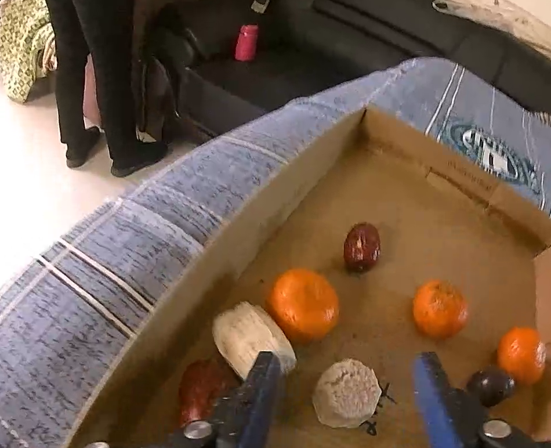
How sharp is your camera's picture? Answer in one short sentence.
The picture is somewhat soft and grainy, but the main items can still be made out.
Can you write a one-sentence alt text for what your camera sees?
A gripper hovers over a brown box holding orange, pale and dark rounded items, with a person's legs in the background.
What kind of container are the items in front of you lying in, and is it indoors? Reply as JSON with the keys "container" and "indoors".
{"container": "open cardboard box", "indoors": true}
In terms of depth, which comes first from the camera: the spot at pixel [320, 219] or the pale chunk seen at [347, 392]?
pale chunk seen at [347, 392]
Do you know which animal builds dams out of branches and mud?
The beaver
